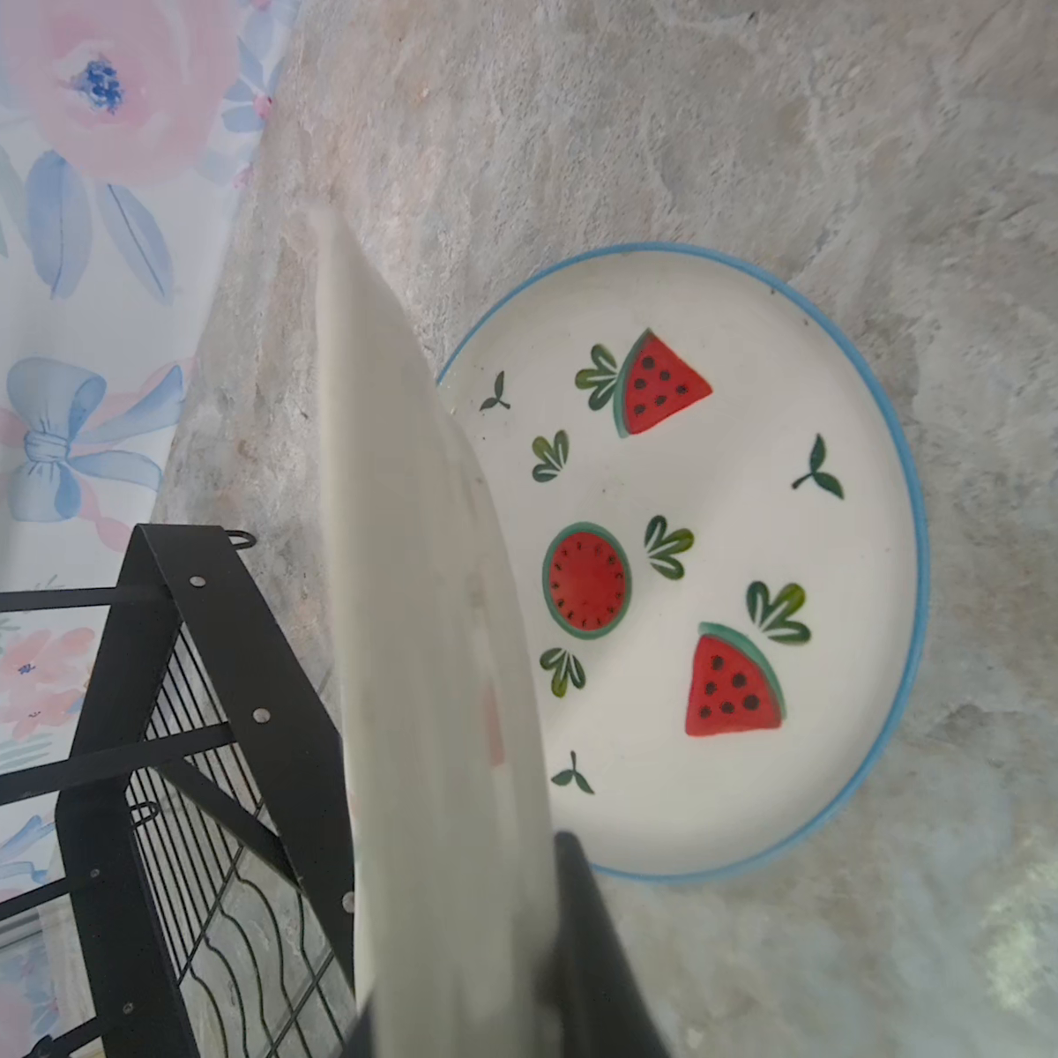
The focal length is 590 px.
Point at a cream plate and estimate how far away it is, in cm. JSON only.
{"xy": [678, 420], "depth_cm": 20.3}
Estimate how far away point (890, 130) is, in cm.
17.1
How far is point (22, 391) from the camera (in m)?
0.45
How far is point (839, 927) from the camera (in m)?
0.18
